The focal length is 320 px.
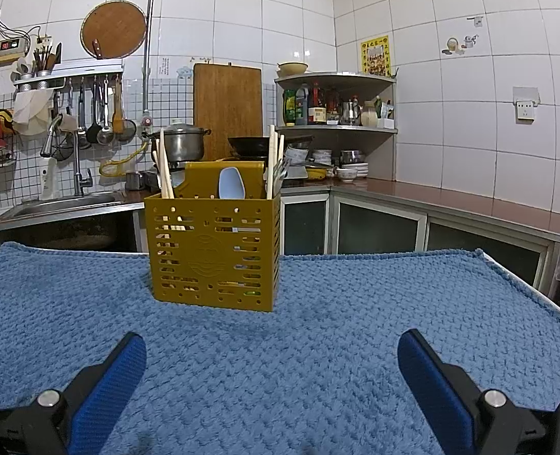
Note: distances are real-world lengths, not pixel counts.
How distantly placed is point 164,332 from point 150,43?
5.556 feet

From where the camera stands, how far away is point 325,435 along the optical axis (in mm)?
181

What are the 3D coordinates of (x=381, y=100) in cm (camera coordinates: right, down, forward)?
(64.3, -80.2, 181.6)

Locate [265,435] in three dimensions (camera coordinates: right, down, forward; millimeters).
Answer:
(-9, 141, 181)

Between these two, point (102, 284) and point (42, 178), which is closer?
point (102, 284)

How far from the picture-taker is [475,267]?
0.47 meters

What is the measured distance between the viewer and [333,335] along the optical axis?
0.31m

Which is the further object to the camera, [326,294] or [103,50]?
[103,50]

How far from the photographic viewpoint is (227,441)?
17.5 centimetres

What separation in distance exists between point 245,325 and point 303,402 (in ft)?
0.41

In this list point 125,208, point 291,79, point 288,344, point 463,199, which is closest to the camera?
point 288,344

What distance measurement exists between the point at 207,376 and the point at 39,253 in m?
0.51

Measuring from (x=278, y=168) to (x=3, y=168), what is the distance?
160.9cm

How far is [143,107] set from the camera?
4.878 feet

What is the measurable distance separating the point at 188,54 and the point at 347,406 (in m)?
1.85

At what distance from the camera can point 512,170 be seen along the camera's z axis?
1218 millimetres

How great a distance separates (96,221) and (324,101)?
1.45 m

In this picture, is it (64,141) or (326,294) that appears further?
(64,141)

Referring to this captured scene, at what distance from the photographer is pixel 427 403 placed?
0.08 m

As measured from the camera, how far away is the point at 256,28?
1738 mm

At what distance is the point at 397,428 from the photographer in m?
0.18

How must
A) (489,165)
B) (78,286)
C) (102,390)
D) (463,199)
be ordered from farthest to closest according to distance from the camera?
(489,165), (463,199), (78,286), (102,390)

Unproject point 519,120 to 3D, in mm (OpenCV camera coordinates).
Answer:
(1148, -523, 1131)
